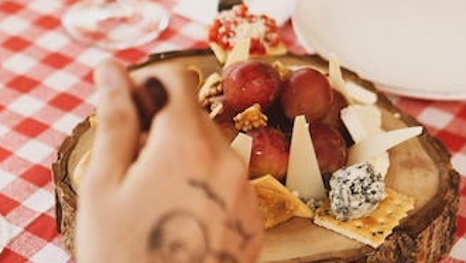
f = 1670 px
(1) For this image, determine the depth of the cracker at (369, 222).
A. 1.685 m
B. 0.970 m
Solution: B. 0.970 m
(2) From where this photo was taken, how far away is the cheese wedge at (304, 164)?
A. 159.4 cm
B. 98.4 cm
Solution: B. 98.4 cm
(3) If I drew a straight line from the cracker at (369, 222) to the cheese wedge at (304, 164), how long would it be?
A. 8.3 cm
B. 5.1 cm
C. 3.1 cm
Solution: B. 5.1 cm
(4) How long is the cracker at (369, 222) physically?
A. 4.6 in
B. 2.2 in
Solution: B. 2.2 in
